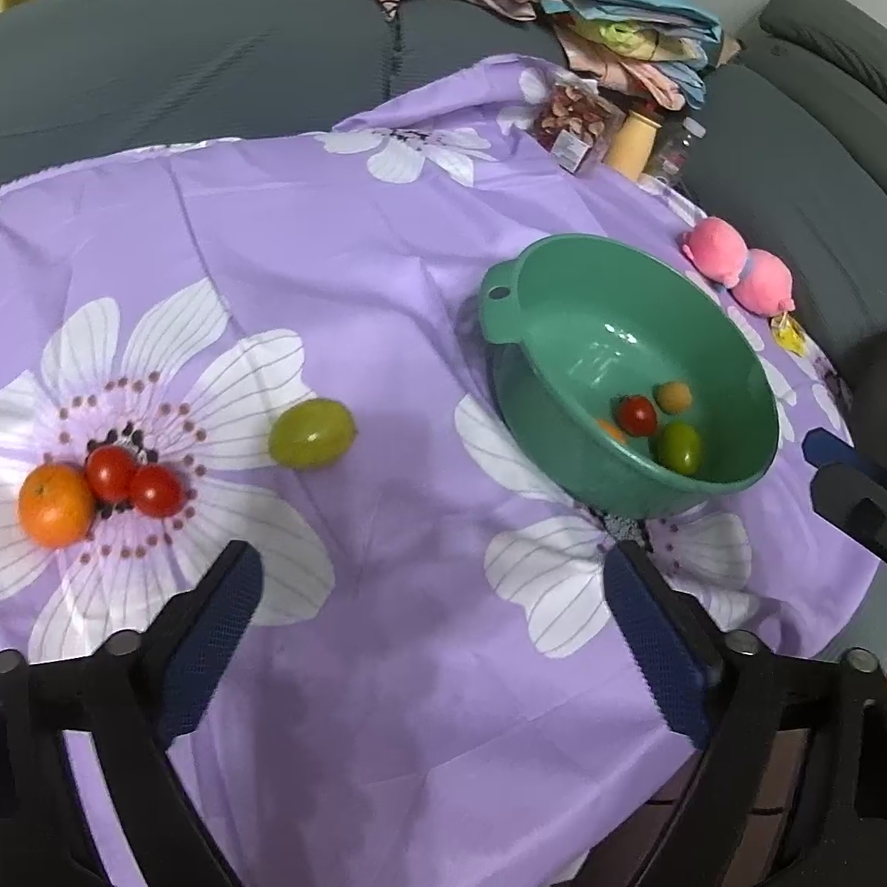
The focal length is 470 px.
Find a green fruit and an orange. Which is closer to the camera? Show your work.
Green fruit: at (312, 431), depth ≈ 22.8 cm
Orange: at (56, 506), depth ≈ 16.2 cm
Compare the depths: 16.2 < 22.8
Closer to the camera: orange
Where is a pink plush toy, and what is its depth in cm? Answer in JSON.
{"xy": [743, 264], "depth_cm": 51.3}
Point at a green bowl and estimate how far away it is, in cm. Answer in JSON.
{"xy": [501, 295], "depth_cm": 25.6}
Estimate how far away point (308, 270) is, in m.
0.321
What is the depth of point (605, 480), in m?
0.233
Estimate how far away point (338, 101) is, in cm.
48.7
